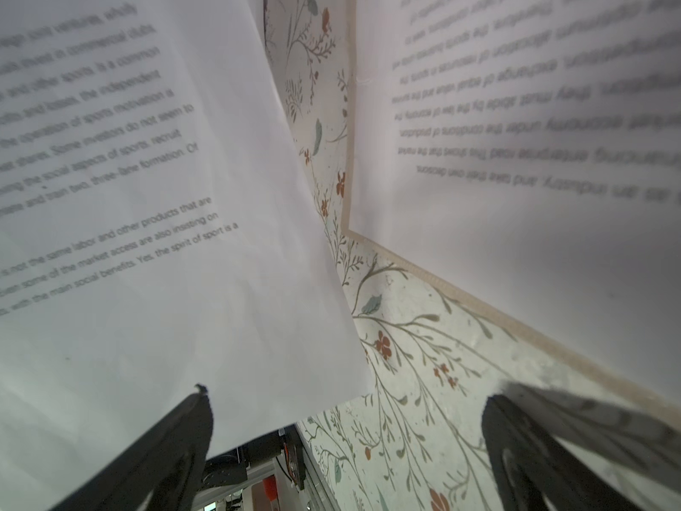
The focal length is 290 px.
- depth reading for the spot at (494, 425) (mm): 88
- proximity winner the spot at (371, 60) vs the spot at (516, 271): spot at (516, 271)
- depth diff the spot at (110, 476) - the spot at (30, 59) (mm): -37
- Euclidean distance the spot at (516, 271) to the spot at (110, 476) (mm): 110
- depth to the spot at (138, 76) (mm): 107
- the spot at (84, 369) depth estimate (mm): 129
